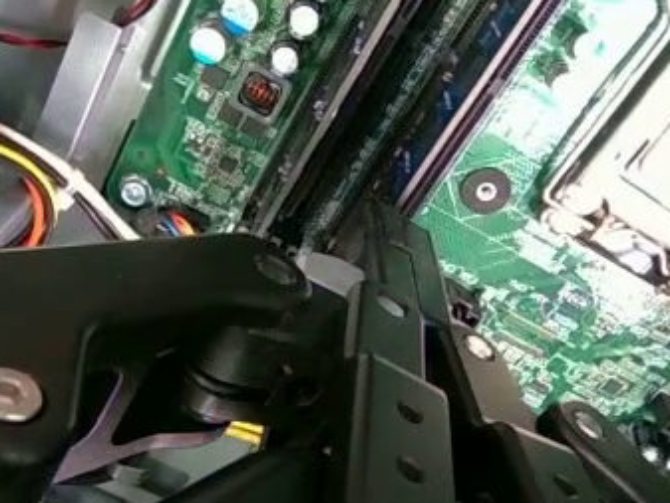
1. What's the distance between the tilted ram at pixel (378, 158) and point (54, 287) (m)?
0.11
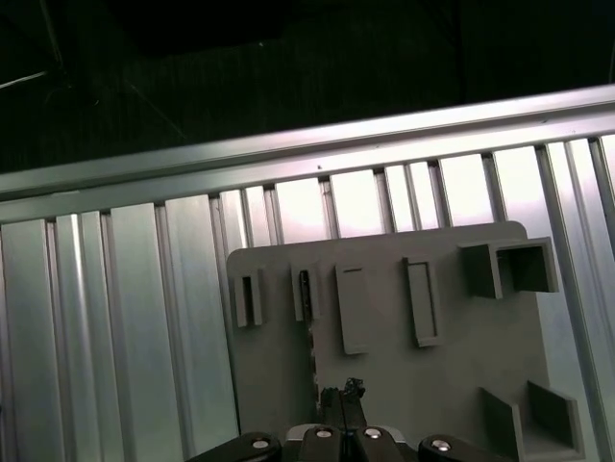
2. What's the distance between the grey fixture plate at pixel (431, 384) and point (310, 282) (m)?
0.11
